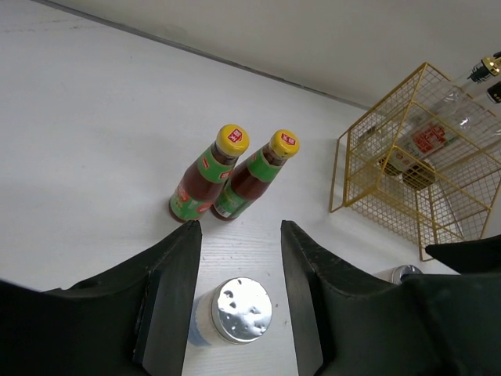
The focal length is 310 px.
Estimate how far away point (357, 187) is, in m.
0.662
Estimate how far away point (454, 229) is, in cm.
78.5
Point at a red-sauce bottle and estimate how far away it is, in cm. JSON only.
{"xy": [204, 179], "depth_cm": 35.2}
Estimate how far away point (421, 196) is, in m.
0.753
